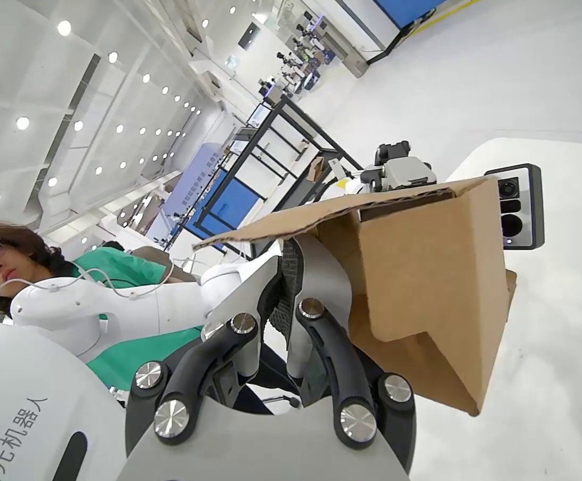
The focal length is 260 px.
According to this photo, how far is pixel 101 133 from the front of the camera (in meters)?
4.265

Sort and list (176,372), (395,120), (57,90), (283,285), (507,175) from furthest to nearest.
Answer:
(57,90) → (395,120) → (507,175) → (283,285) → (176,372)

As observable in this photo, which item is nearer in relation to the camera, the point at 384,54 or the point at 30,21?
the point at 30,21

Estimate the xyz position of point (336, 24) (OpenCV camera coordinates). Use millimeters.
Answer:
(619, -3018, 3555)

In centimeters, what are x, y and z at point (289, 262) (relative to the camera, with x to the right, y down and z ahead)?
(-0.2, 1.0, 11.2)

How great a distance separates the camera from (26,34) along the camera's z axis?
2.513 metres

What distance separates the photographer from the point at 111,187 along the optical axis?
502.5 centimetres

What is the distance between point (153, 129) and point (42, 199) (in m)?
2.498

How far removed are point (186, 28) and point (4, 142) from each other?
12.668 feet

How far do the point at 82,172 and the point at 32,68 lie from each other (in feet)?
6.182

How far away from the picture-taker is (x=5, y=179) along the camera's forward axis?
10.198 feet

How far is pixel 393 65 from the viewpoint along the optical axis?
10.617 feet

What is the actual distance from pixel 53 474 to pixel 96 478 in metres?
0.044

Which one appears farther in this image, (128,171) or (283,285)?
(128,171)

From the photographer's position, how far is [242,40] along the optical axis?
5025 mm

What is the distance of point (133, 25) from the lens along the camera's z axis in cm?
375.1

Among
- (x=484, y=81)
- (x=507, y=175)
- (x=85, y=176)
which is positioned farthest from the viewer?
(x=85, y=176)

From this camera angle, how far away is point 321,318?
8.3 cm

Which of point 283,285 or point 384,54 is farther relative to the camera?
point 384,54

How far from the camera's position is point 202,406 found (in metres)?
0.060

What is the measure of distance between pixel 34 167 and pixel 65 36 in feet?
6.089

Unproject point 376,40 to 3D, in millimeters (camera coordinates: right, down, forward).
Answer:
(1130, -2672, 3429)

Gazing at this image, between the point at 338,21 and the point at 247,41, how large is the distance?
237.6 centimetres
